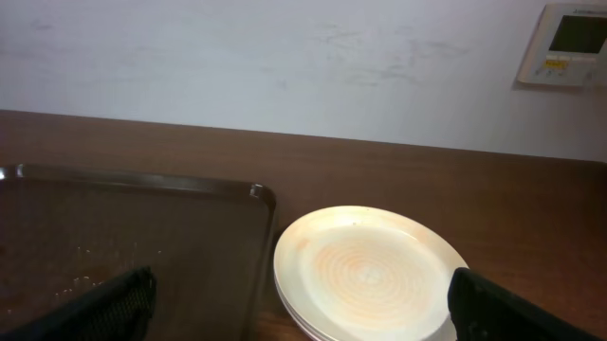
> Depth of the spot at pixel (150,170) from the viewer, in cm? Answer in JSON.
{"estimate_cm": 47.1}
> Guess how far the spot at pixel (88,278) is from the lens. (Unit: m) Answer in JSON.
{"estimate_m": 0.292}
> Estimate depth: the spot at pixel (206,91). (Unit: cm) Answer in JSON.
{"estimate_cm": 60.0}
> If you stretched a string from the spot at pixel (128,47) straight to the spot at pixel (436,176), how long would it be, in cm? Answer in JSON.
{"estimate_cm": 60.1}
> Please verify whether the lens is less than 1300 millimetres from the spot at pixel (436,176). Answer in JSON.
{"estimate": true}
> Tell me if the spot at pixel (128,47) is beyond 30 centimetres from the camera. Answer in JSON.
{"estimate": true}
